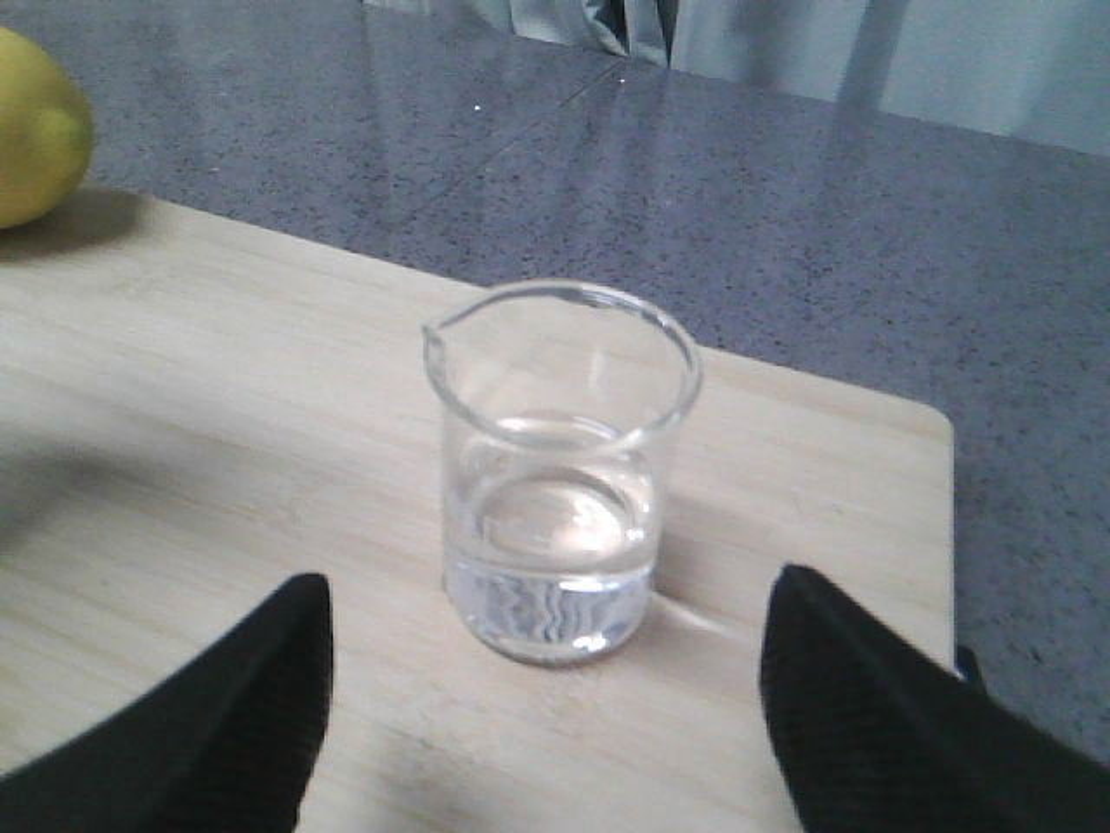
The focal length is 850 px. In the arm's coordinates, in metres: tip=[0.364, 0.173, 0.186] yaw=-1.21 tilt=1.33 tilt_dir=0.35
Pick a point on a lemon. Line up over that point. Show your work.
Lemon: pixel (44, 108)
Where the gripper would land: (555, 816)
Gap right in the image ~ -0.151 m
Gap up in the image ~ 0.182 m
Image right, in the arm's axes = (cos(yaw), sin(yaw)) = (cos(-1.21), sin(-1.21)) = (0.353, -0.936)
Image up, in the arm's axes = (-sin(yaw), cos(yaw)) = (0.936, 0.353)
Move = gap right * image right + gap up * image up = -0.151 * (0.353, -0.936) + 0.182 * (0.936, 0.353) = (0.117, 0.206) m
New position = tip + move = (0.364, 0.173) + (0.117, 0.206) = (0.481, 0.379) m
Distance to move = sqrt(0.117**2 + 0.206**2) = 0.237 m
Lined up before moving (within 0.02 m)? 0.237 >= 0.02, so no
